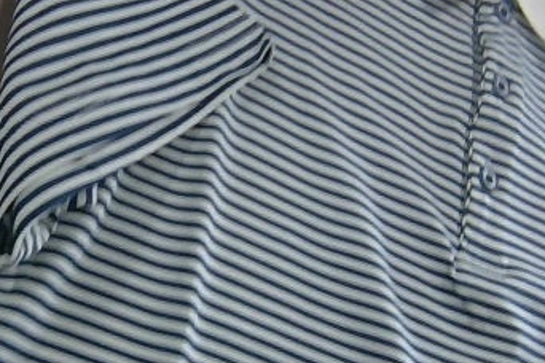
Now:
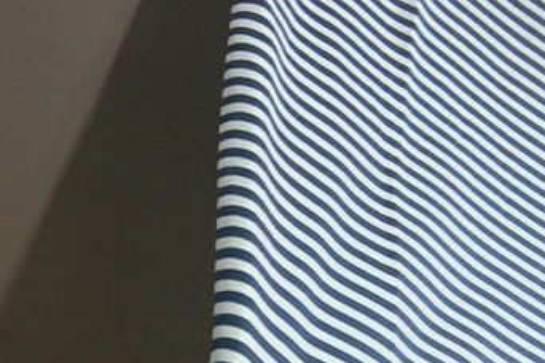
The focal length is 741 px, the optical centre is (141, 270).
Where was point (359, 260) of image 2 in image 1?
out of view
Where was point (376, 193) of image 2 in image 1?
out of view
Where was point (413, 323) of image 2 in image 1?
out of view
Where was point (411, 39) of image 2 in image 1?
out of view
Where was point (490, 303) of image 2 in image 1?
out of view
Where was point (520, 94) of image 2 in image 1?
out of view
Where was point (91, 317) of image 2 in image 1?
out of view
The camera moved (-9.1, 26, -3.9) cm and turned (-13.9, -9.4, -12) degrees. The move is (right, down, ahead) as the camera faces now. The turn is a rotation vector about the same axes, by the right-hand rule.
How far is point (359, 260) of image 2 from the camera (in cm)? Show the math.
Same point in image 1: out of view, so can't triangulate
Depth by eye ≈ 26.1 cm
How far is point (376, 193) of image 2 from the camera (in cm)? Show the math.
Same point in image 1: out of view, so can't triangulate
Depth by eye ≈ 27.4 cm
